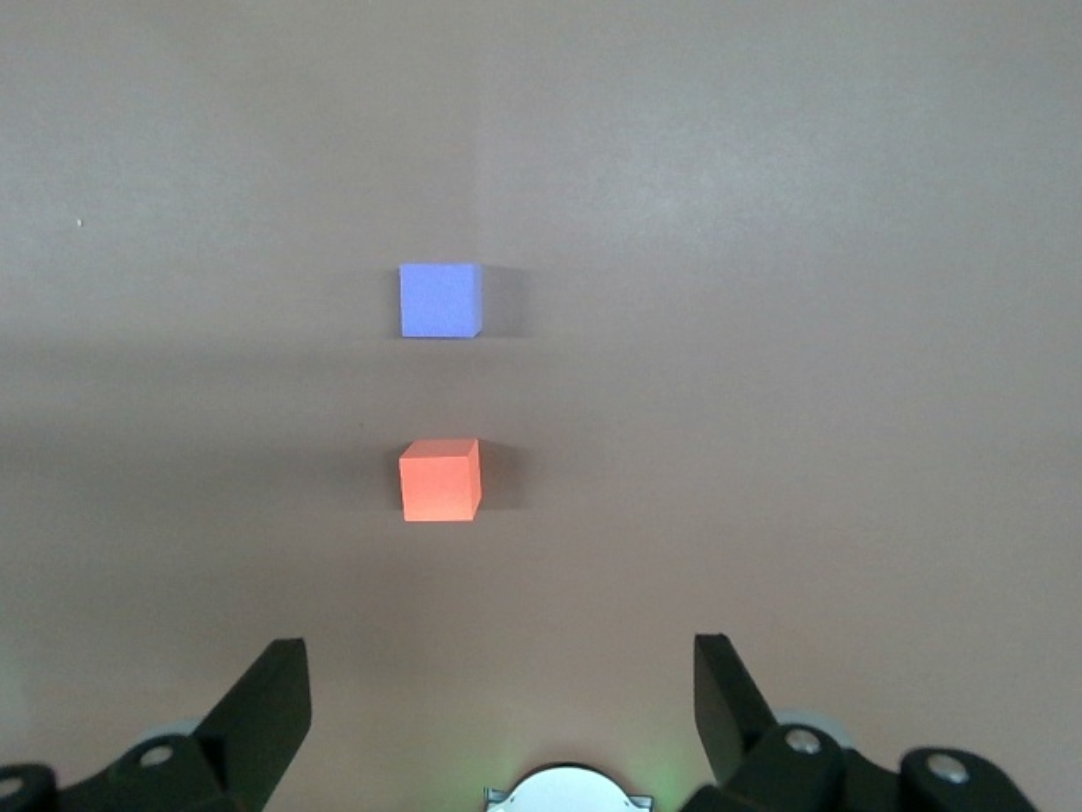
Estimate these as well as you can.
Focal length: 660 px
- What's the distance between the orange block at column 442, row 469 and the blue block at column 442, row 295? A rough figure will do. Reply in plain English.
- Between the orange block at column 442, row 469 and the blue block at column 442, row 295, the distance is 15 centimetres.
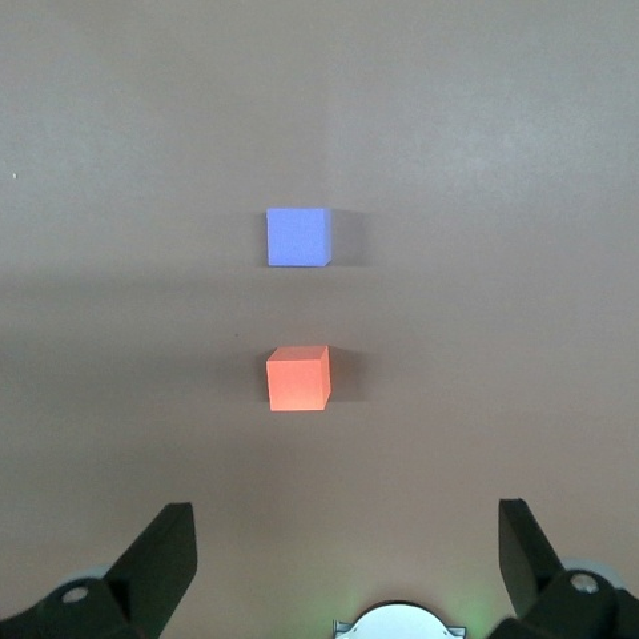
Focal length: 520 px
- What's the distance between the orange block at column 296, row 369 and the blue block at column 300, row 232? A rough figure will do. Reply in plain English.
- Between the orange block at column 296, row 369 and the blue block at column 300, row 232, the distance is 15 centimetres.
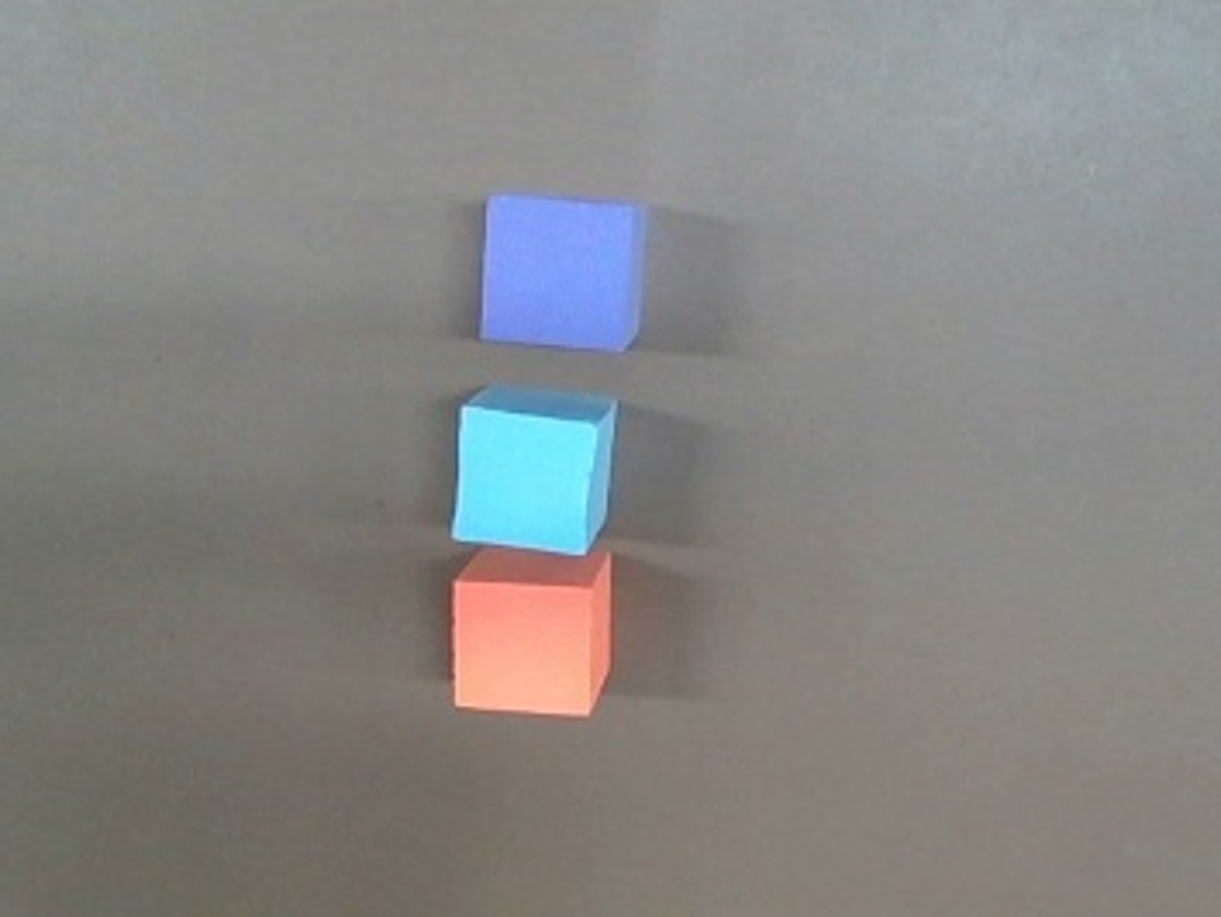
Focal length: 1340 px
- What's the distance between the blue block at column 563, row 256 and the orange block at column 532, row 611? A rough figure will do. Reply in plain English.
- Between the blue block at column 563, row 256 and the orange block at column 532, row 611, the distance is 16 centimetres.
